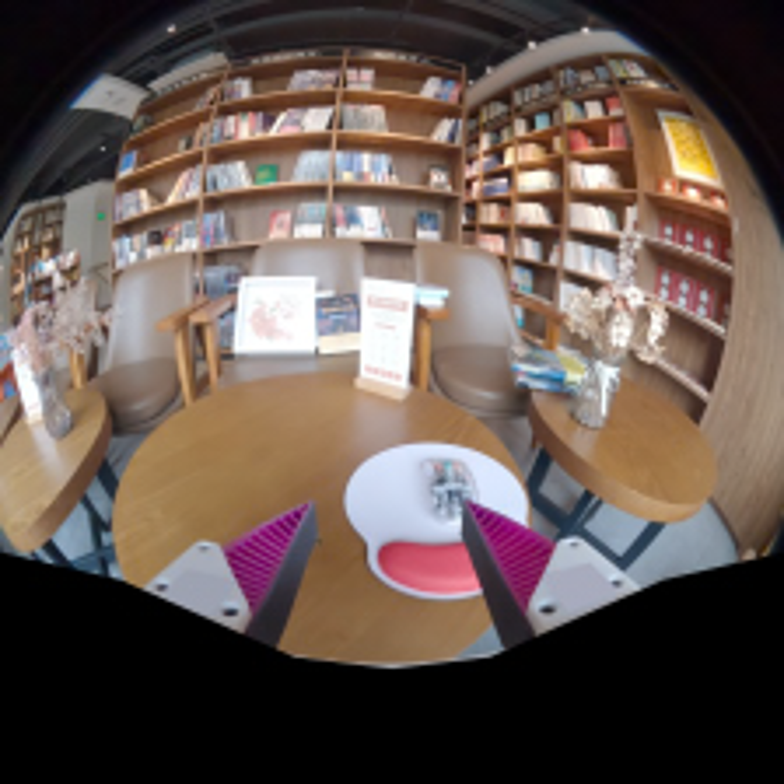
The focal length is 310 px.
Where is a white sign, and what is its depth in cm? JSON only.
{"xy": [386, 306], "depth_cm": 53.7}
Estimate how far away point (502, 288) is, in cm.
125.9
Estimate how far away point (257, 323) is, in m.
1.005
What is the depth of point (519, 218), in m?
2.589
